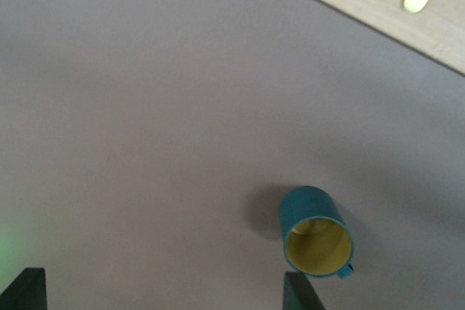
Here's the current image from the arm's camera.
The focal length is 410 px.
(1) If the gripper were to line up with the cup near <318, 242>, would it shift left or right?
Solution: Right, judging by the image.
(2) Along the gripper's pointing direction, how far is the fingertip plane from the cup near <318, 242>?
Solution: The cup near <318, 242> is 372 mm ahead.
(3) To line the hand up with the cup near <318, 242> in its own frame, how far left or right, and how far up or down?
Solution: It's 182 mm right and 109 mm down.
